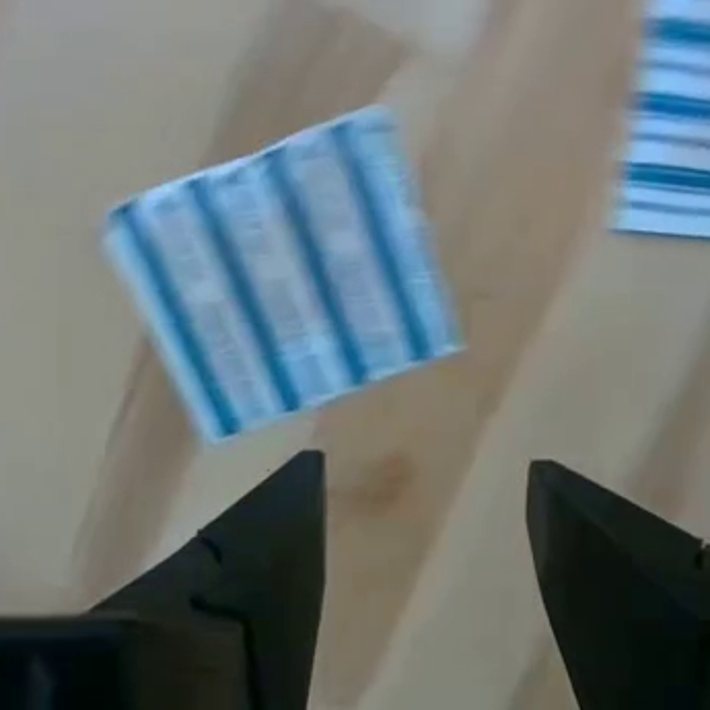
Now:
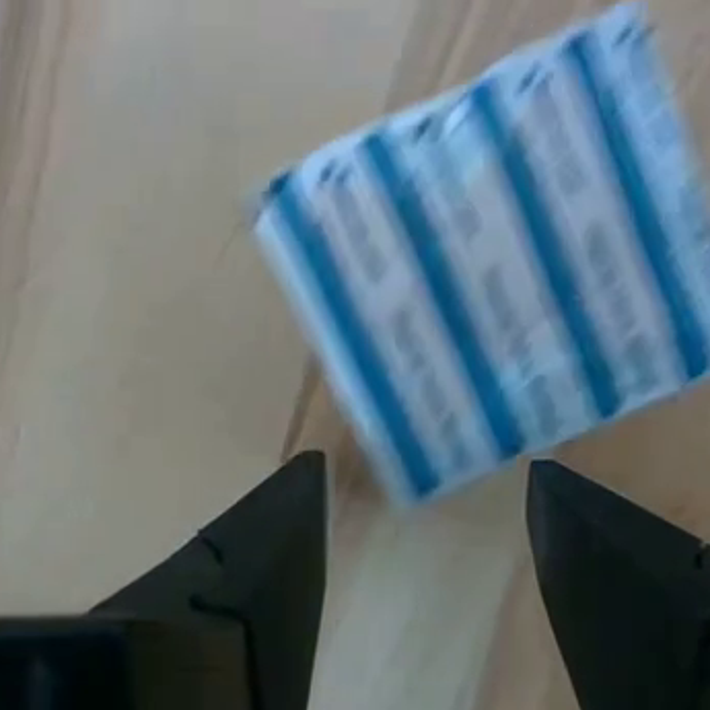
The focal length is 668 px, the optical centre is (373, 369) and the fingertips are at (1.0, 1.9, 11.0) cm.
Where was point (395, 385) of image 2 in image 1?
[209, 356]
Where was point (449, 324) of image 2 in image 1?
[248, 315]
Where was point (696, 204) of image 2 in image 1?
[420, 245]
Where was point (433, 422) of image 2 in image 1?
[235, 384]
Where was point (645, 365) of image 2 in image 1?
[384, 351]
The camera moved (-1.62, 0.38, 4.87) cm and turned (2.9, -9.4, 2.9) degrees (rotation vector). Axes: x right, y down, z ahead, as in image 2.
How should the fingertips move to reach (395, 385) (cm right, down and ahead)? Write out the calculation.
In image 1: (209, 356)
Lens distortion: small
With the camera's turn undone = (209, 356) rotated by (-2.9, 9.4, -2.9) degrees = (322, 395)
Disparity in x = 322 - 395 = -73 px
Pixels from centre = 322 - 373 = -51 px
Depth = (focal length * move right - pixels from centre * move ahead) / disparity = (668 * (-1.62) - (-51) * 4.87) / (-73) = (-1082.16 - (-248.37)) / (-73) = -833.79 / (-73) = 11.4 cm
Right of the camera = (x - centre x) * depth / focal length = (395 - 373) * 11.4 / 668 = 0.4 cm
Down from the camera = (y - centre y) * depth / focal length = (385 - 369) * 11.4 / 668 = 0.3 cm
From the fingertips = (right, down, depth) - fingertips = (0.4, 0.3, 11.4) - (1.0, 1.9, 11.0) = (-0.6, -1.6, 0.4) cm
Would the fingertips close on that exact spot? maybe
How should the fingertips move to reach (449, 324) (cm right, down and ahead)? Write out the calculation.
In image 1: (248, 315)
Lens distortion: small
With the camera's turn undone = (248, 315) rotated by (-2.9, 9.4, -2.9) degrees = (358, 353)
Disparity in x = 358 - 449 = -91 px
Pixels from centre = 358 - 373 = -15 px
Depth = (focal length * move right - pixels from centre * move ahead) / disparity = (668 * (-1.62) - (-15) * 4.87) / (-91) = (-1082.16 - (-73.05)) / (-91) = -1009.11 / (-91) = 11.1 cm
Right of the camera = (x - centre x) * depth / focal length = (449 - 373) * 11.1 / 668 = 1.3 cm
Down from the camera = (y - centre y) * depth / focal length = (324 - 369) * 11.1 / 668 = -0.7 cm
From the fingertips = (right, down, depth) - fingertips = (1.3, -0.7, 11.1) - (1.0, 1.9, 11.0) = (0.3, -2.6, 0.1) cm
Would the fingertips close on that exact spot? no
